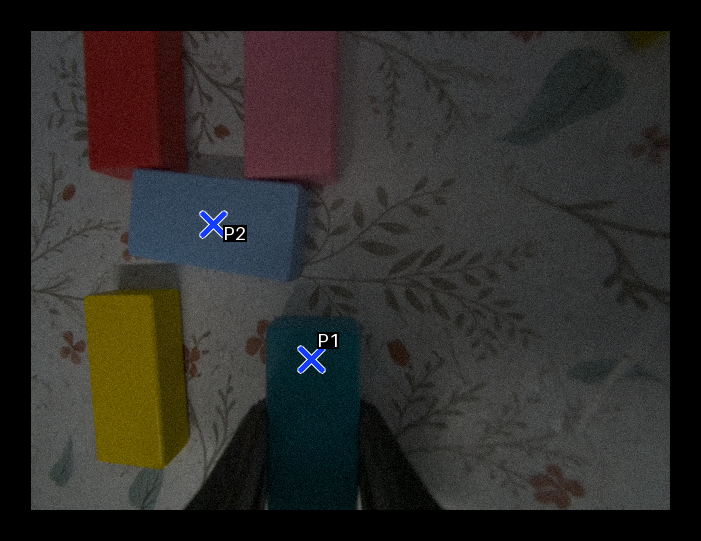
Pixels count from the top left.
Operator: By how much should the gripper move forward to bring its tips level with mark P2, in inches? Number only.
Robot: 0.9
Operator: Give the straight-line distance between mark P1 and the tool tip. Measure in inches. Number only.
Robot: 1.1
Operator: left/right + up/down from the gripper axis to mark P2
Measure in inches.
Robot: 1.3 to the left and 2.4 up
